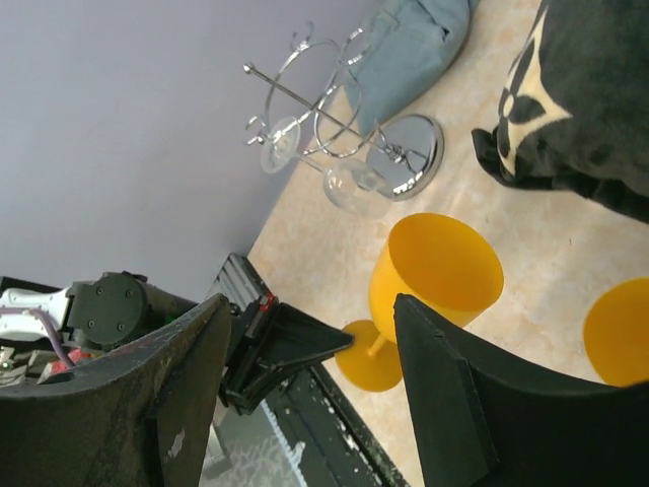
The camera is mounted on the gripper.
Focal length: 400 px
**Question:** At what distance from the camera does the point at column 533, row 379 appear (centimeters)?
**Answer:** 7.0cm

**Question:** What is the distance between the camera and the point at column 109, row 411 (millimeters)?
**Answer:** 62mm

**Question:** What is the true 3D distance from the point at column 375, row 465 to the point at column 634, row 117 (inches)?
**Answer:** 19.8in

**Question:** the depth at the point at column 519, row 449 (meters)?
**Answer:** 0.061m

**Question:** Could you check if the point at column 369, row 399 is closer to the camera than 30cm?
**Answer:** no

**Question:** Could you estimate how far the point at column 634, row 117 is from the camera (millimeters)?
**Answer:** 299mm

